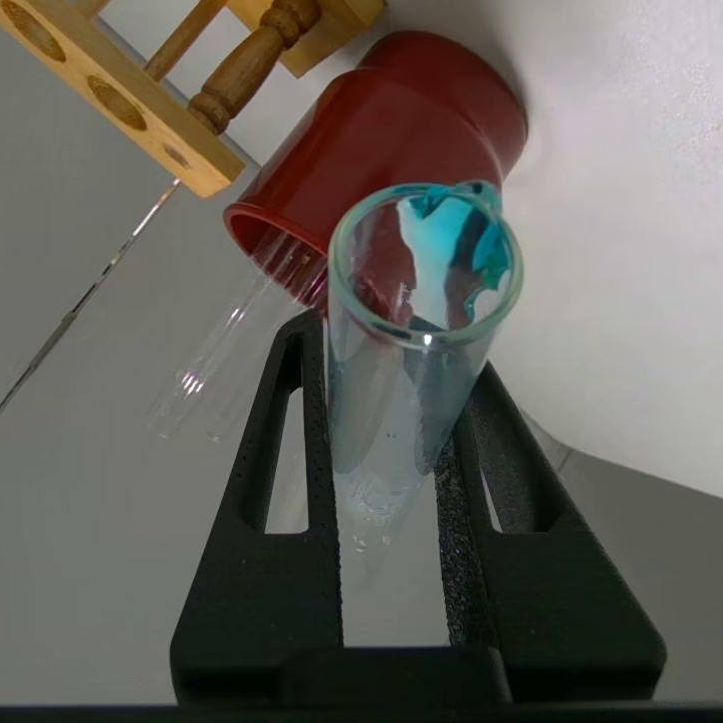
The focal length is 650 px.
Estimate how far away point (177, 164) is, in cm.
21.8
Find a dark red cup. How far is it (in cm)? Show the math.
Position in the image: (414, 122)
Endpoints: (246, 189), (506, 86)
Size in pixels = √((506 - 246)² + (189 - 86)²) = 280 px
Actual size ≈ 9.4 cm
Depth = focal length · actual size / size in pixels = 650 · 9.4 / 280 = 21.8 cm
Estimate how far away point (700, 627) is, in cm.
71.6
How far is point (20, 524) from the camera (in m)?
0.401
